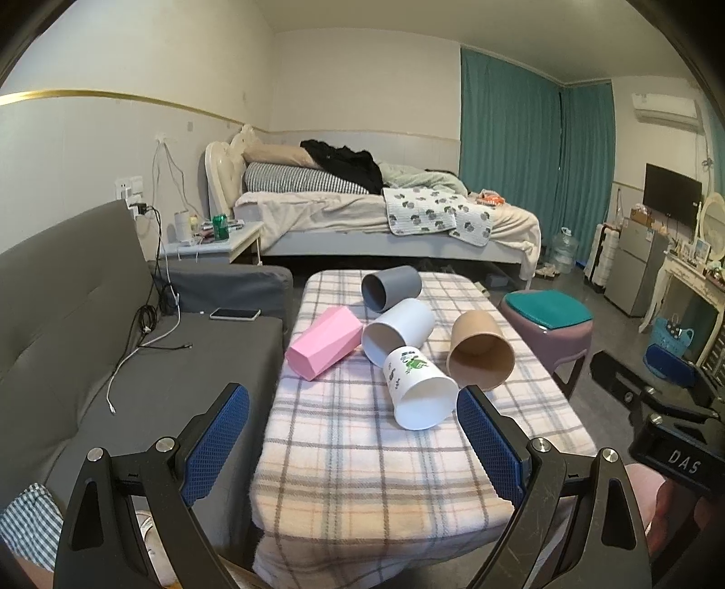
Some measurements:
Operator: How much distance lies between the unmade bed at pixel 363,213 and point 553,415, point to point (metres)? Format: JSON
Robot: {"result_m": 1.43}
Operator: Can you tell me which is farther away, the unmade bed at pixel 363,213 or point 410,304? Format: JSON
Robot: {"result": "unmade bed at pixel 363,213"}
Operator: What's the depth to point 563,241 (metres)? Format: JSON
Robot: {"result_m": 2.21}
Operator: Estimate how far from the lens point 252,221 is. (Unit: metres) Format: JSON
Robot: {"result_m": 1.48}
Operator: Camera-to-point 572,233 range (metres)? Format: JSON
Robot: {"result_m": 2.68}
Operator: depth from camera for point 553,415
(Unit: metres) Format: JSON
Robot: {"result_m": 0.27}
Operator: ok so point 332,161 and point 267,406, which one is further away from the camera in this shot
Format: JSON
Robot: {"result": "point 332,161"}
